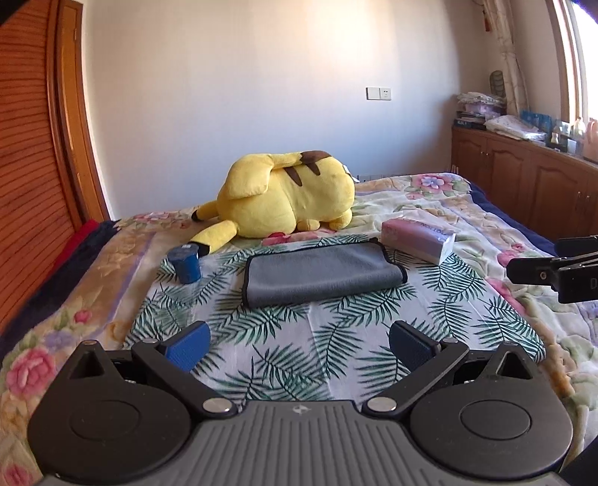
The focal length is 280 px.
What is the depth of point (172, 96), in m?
1.339
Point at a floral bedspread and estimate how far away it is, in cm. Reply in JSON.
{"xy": [100, 309], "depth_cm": 46.9}
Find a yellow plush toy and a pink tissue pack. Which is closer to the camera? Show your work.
Yellow plush toy: pixel (268, 194), depth: about 69.5 cm
Pink tissue pack: pixel (428, 242), depth: about 52.6 cm
Compare the depths: 52.6 < 69.5
Answer: pink tissue pack
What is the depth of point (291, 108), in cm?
149.7
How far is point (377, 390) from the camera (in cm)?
30.3
